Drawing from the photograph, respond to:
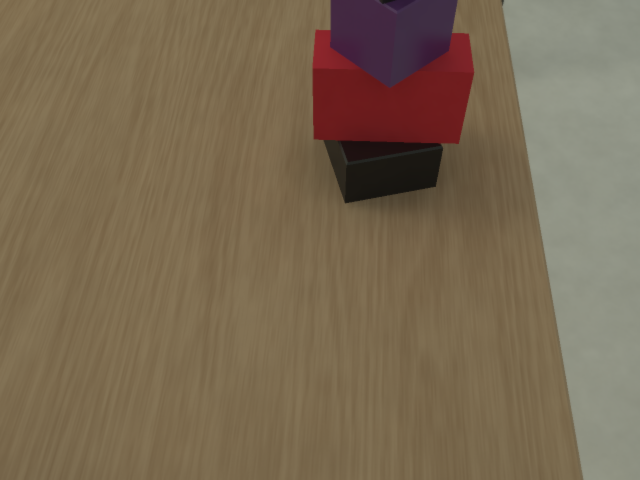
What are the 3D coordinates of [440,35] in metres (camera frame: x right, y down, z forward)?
(0.060, -0.101, 0.340)

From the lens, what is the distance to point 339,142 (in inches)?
15.23

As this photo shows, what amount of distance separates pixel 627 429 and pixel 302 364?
0.948 m

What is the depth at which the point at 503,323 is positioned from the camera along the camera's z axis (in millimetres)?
354

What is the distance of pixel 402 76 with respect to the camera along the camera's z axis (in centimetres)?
33.9

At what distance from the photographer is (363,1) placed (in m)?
0.317

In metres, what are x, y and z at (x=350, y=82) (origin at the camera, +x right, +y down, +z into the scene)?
(0.016, -0.081, 0.354)

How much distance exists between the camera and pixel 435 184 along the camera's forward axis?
408mm

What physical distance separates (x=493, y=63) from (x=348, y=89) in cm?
17.0

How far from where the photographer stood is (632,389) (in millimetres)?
1147

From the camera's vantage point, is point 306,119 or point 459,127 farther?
point 306,119

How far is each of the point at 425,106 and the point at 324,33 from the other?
6.6 centimetres

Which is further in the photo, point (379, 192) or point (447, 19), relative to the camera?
point (379, 192)

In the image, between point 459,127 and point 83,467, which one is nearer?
point 83,467

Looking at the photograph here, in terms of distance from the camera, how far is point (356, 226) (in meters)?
0.394

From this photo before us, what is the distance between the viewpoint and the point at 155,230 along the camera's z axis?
392 millimetres

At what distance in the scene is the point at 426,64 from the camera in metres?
0.347

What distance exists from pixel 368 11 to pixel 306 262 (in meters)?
0.136

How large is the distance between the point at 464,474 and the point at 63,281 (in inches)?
9.02

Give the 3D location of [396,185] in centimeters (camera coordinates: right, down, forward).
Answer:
(4.5, -3.2, 40.1)

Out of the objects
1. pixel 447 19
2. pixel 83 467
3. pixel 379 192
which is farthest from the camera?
pixel 379 192

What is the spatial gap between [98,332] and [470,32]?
1.105ft

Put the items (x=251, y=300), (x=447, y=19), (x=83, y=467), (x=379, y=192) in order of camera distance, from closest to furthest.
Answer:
(x=83, y=467), (x=447, y=19), (x=251, y=300), (x=379, y=192)
